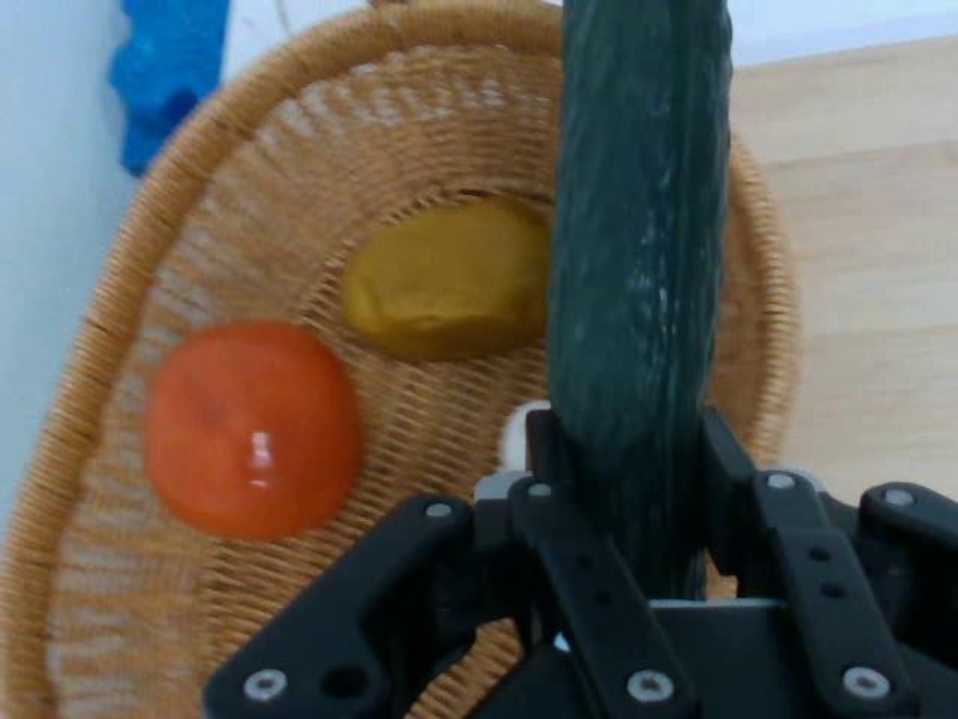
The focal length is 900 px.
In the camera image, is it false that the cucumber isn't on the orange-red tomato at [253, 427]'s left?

no

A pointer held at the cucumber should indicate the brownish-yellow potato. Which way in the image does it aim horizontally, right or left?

left

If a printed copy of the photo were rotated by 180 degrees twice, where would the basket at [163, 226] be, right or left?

left

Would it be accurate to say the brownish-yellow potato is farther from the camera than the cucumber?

yes

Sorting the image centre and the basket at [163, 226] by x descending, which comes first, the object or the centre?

the centre

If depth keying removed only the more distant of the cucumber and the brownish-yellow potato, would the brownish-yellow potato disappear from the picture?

yes

